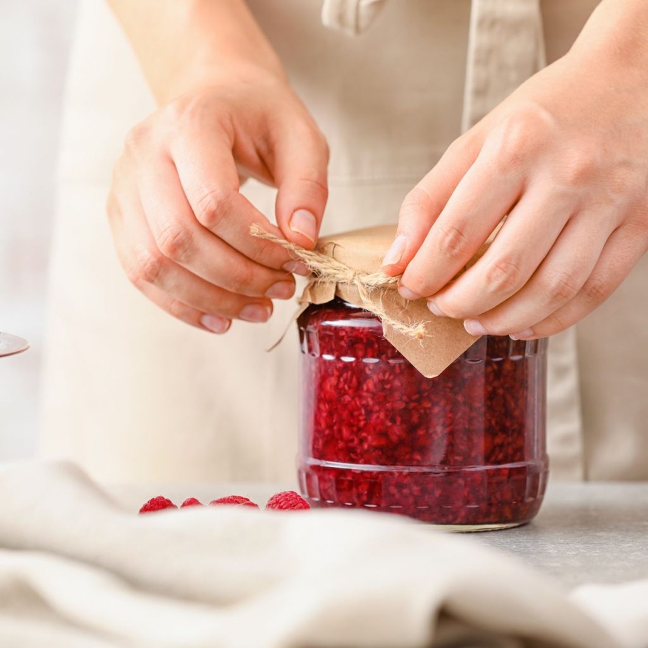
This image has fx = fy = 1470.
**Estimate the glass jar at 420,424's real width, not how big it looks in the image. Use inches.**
3.5 in.

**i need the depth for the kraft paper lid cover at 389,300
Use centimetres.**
50.3 cm.

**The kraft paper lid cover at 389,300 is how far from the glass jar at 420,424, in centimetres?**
4.4 cm.

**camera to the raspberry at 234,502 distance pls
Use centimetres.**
48.6 cm.

